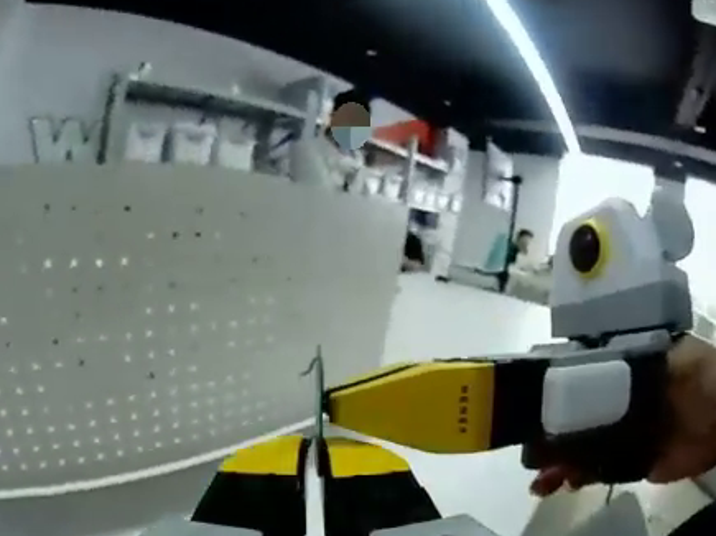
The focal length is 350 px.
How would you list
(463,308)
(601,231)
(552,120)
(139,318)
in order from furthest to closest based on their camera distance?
(552,120), (463,308), (139,318), (601,231)

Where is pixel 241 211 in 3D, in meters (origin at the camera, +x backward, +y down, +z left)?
(-0.363, -0.063, 0.126)

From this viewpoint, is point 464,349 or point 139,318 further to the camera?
point 464,349

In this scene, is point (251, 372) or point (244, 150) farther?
point (244, 150)

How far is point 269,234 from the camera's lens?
1.303ft

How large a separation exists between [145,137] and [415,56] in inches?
102.58

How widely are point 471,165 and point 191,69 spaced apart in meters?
4.220

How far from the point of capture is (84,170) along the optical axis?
0.227m

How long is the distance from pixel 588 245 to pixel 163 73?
3038mm

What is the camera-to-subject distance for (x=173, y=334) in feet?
1.086

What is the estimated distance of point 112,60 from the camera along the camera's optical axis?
6.013ft

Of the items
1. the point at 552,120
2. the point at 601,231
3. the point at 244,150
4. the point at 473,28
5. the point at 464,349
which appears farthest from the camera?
the point at 552,120

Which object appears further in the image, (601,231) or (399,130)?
(399,130)

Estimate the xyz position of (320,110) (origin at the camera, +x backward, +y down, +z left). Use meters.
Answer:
(-2.698, -1.306, 0.283)

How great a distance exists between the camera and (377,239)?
1.823 ft

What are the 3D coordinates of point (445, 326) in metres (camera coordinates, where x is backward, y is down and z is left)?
(-1.210, 0.204, -0.313)

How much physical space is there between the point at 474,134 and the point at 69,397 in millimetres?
5538

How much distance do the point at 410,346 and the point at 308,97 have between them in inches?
96.32

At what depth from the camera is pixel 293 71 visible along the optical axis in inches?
120.03

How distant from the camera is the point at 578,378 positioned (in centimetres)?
8.5

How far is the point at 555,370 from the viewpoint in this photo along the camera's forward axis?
90 mm

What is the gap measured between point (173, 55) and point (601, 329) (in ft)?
10.281

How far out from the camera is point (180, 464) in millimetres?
364
